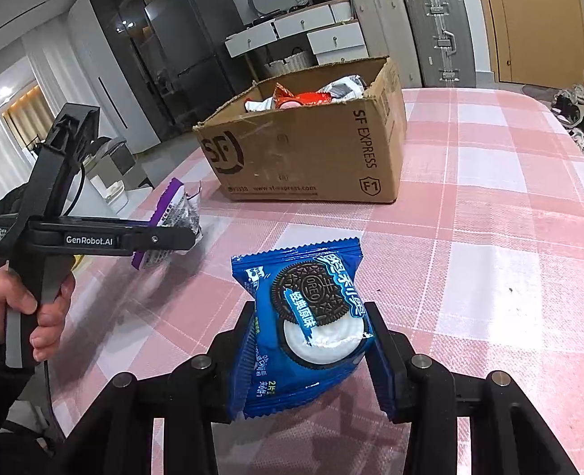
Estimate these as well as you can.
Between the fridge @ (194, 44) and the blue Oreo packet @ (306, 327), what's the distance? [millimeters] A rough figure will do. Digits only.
2770
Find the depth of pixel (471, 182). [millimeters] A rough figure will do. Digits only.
239
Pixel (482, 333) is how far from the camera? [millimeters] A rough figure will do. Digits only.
142
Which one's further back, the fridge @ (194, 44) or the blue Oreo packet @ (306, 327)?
fridge
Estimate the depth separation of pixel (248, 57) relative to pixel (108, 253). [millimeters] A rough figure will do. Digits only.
1921
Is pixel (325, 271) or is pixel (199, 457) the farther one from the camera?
pixel (325, 271)
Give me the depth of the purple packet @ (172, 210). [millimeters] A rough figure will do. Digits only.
251
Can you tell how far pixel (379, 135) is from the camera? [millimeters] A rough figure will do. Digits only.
207
